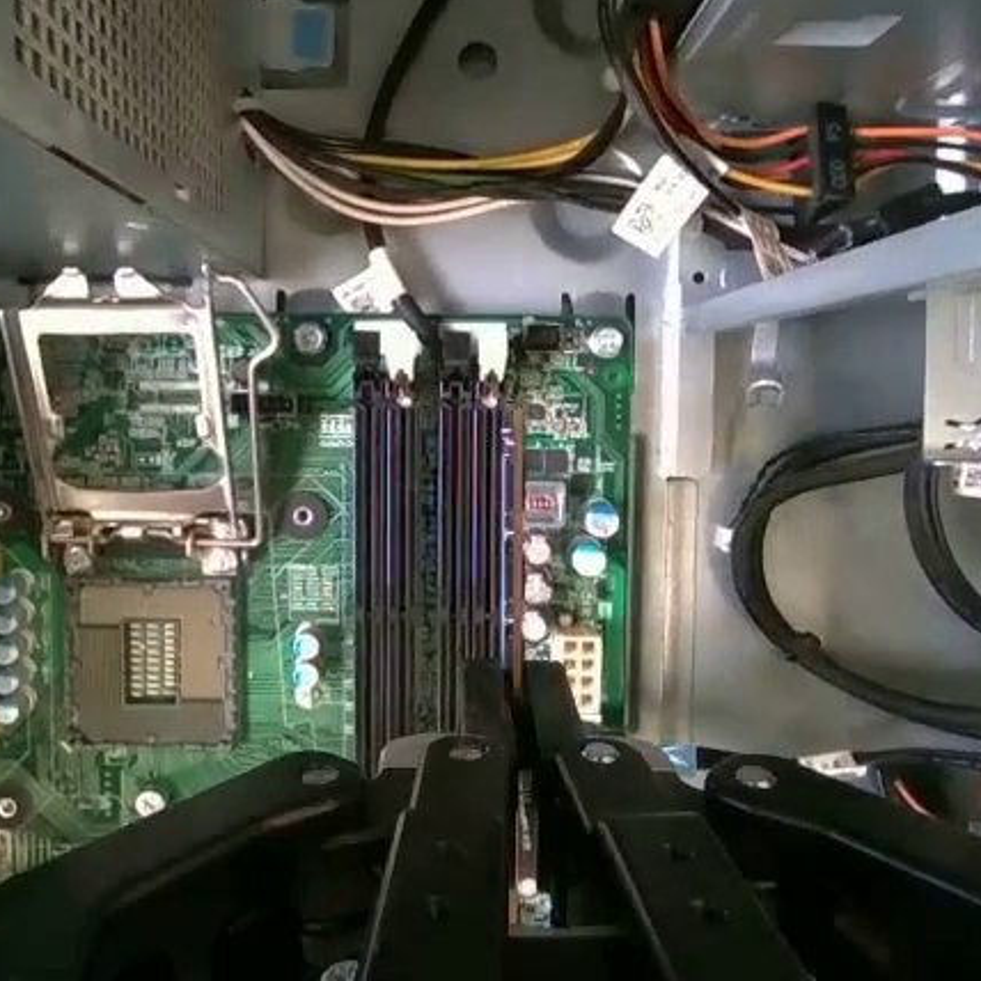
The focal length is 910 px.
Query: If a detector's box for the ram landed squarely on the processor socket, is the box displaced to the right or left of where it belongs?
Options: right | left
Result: left
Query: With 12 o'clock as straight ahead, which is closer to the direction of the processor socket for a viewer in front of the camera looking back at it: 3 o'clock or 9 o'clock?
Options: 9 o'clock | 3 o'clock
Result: 3 o'clock
